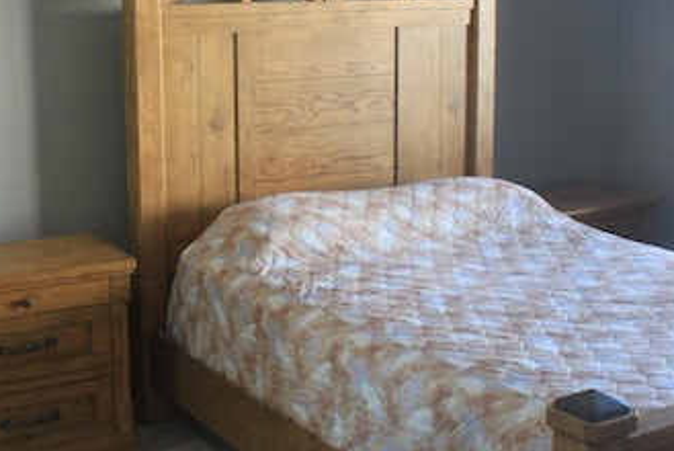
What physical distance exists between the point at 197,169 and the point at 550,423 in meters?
1.90

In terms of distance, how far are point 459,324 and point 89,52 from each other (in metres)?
1.57

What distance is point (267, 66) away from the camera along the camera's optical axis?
377 cm

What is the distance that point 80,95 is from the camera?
11.9 ft

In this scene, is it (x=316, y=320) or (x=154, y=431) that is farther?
(x=154, y=431)

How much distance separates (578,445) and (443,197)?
185 centimetres

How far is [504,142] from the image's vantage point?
4.64 metres

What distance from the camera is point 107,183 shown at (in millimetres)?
3738

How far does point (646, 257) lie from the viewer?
11.7 feet

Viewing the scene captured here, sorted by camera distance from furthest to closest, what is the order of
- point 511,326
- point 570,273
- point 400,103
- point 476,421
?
point 400,103
point 570,273
point 511,326
point 476,421

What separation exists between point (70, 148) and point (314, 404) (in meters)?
1.34

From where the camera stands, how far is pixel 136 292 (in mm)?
3667

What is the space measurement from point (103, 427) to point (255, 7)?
1.43 meters

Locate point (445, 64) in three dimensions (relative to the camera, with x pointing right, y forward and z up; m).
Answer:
(0.40, 4.19, 0.59)

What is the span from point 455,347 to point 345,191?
1.24 m

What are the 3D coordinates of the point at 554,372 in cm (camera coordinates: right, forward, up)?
(47, 255, -32)

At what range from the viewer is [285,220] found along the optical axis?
3441mm

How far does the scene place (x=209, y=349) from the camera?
3.36m

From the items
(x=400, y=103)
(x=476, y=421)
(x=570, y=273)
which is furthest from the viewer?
(x=400, y=103)

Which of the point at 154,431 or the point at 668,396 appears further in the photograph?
the point at 154,431

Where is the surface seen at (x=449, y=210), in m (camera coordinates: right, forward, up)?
(0.37, 3.77, 0.05)

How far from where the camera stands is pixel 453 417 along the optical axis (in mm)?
2445

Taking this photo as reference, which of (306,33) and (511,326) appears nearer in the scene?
(511,326)
